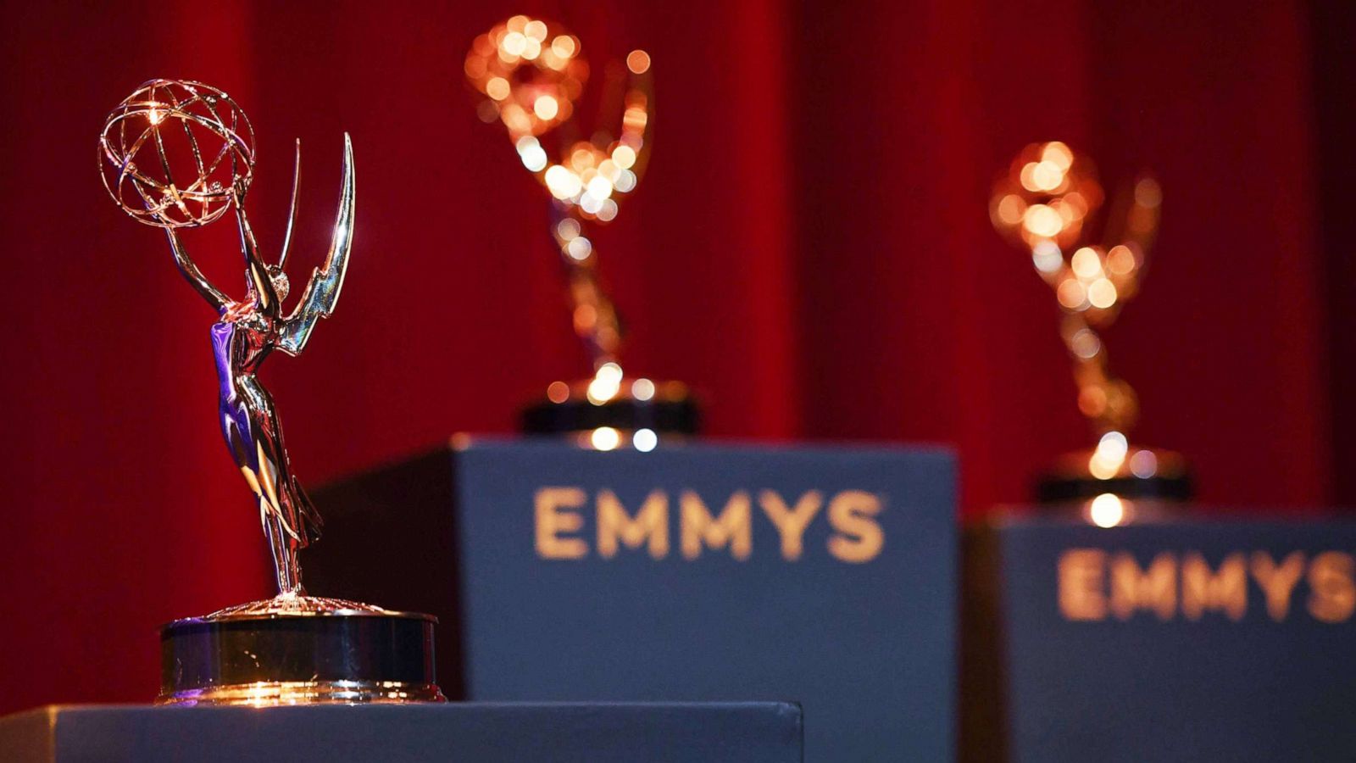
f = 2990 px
What's your best estimate of how long the statuette base at x=300, y=656 is?
0.16 m
Give me the range from the camera to the statuette base at x=300, y=656.
1.80 m
If I'm looking through this camera, how far away is the round gold base at x=308, y=694?
1.79 m
